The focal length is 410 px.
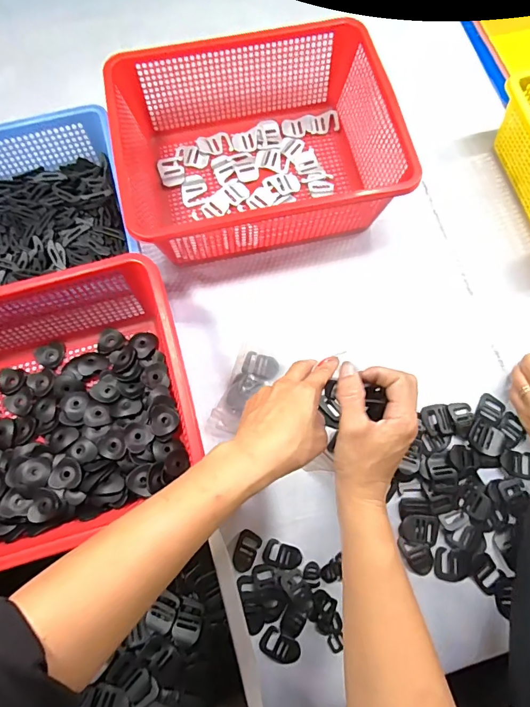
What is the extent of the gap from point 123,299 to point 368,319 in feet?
1.013

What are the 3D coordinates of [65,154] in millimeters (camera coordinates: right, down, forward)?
(-270, -270, 562)

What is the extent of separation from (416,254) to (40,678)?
56.6 cm

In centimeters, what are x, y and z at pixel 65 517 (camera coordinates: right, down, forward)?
(-22.0, 18.0, 45.6)

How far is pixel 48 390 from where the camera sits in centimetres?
50.8

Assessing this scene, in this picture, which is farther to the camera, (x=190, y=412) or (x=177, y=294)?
(x=177, y=294)

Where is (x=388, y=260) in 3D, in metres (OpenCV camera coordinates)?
(0.168, -0.126, 0.563)

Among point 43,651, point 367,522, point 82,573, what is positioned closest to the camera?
point 43,651

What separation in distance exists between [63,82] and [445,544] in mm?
889

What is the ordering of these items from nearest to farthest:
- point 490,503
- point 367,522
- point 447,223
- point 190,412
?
point 367,522 < point 190,412 < point 490,503 < point 447,223

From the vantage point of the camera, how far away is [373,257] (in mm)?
564

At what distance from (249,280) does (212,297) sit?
0.057 m

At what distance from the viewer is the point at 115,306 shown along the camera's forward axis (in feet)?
1.668

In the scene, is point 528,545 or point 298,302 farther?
point 298,302

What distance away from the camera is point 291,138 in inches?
24.54

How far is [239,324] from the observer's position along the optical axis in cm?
54.3

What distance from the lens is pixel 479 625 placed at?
0.451 meters

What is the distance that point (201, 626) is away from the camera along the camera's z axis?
0.420m

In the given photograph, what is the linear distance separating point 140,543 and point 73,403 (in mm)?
282

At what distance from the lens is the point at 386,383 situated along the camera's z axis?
34.7 centimetres

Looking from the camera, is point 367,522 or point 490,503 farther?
point 490,503

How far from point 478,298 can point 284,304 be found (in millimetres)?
260

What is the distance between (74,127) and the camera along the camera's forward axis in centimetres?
54.0
